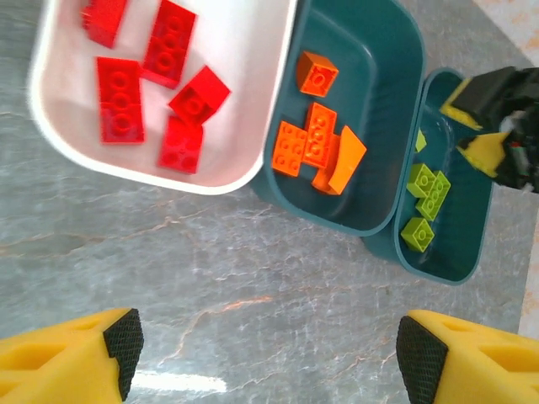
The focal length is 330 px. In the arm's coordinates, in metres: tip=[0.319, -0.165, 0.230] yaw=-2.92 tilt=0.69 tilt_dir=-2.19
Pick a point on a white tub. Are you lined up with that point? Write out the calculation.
White tub: at (253, 101)
Going straight down, the gripper lands at: (139, 242)
Offset right in the picture ≈ 0.094 m
Offset up in the picture ≈ 0.124 m
Picture right, in the arm's axes = (cos(yaw), sin(yaw)) = (cos(-2.92), sin(-2.92)) = (-0.976, -0.220)
Picture up, in the arm's axes = (-sin(yaw), cos(yaw)) = (0.220, -0.976)
Move = offset right * picture right + offset up * picture up = 0.094 * (-0.976, -0.220) + 0.124 * (0.220, -0.976) = (-0.064, -0.142) m
New position = tip + move = (0.319, -0.165) + (-0.064, -0.142) = (0.255, -0.307) m
Length of the move = sqrt((-0.064)^2 + (-0.142)^2) = 0.156 m
Lined up (within 0.02 m)? 0.156 >= 0.02, so no
